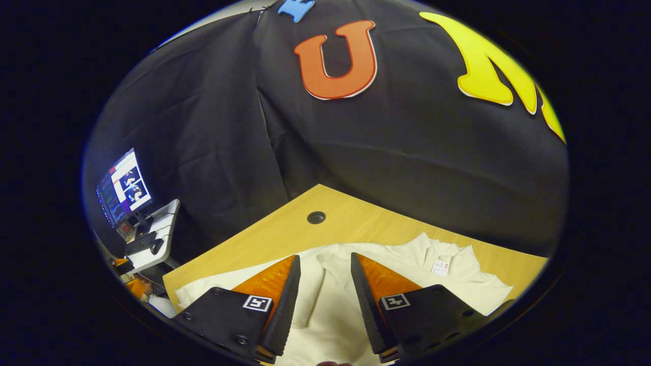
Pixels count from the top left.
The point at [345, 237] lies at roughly 15.5 in from the camera.
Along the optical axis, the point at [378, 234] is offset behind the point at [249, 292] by 12.2 in.
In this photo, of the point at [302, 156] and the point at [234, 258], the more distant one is the point at [302, 156].
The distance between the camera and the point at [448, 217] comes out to 12.9 in.
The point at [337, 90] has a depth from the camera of 14.5 in.
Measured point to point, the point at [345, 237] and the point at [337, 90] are 17.4 in apart.
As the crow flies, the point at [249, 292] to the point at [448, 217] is 17.4 in.
